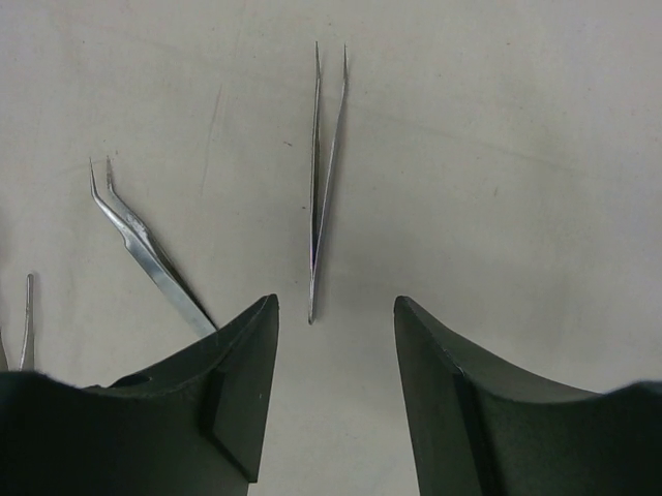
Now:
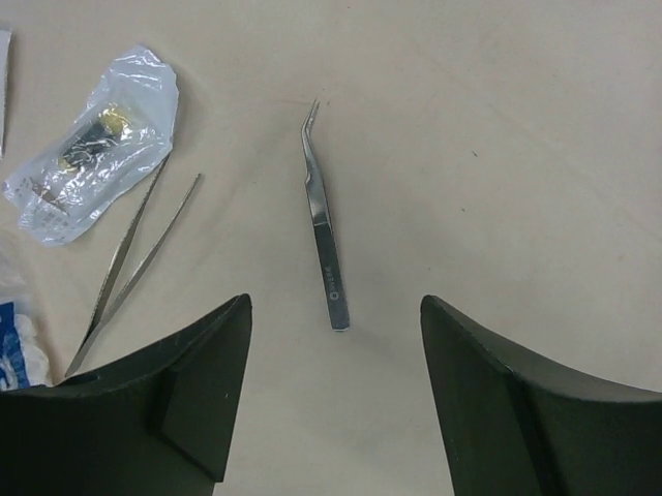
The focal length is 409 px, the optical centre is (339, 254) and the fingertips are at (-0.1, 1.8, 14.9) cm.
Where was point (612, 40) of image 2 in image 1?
out of view
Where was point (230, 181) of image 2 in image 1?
[63, 269]
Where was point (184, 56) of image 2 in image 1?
out of view
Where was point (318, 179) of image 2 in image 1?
[141, 237]
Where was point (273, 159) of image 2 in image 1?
[91, 232]
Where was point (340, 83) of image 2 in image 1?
[118, 125]
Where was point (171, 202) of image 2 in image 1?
[18, 312]
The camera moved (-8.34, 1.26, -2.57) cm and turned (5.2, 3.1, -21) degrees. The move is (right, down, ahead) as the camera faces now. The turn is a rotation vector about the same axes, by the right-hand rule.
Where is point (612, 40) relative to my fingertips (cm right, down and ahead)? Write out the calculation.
Same point in image 1: out of view, so can't triangulate
Depth ≈ 19.3 cm
Right of the camera ≈ 13.1 cm
Down from the camera ≈ -10.3 cm
From the fingertips = (right, down, depth) − fingertips = (13.1, -10.3, 19.3) − (-0.1, 1.8, 14.9) = (13.2, -12.1, 4.4) cm
Would closing now pinch that exact spot? no
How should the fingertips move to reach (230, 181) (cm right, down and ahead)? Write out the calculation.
Same point in image 1: (63, 269)
Lens distortion: small
Corrected for the turn = (63, 269) rotated by (-5.2, -3.1, 21) degrees = (38, 199)
Parallax in x = 38 − 230 = -192 px
Pixels from centre = 38 − 339 = -301 px
Depth = (focal length × move right − pixels from centre × move ahead) / parallax = (409 × (-8.34) − (-301) × (-2.57)) / (-192) = (-3411.06 − 773.57) / (-192) = -4184.63 / (-192) = 21.8 cm
Right of the camera = (x − centre x) × depth / focal length = (230 − 339) × 21.8 / 409 = -5.8 cm
Down from the camera = (y − centre y) × depth / focal length = (181 − 254) × 21.8 / 409 = -3.9 cm
From the fingertips = (right, down, depth) − fingertips = (-5.8, -3.9, 21.8) − (-0.1, 1.8, 14.9) = (-5.7, -5.7, 6.9) cm
Would closing now pinch that exact spot? no
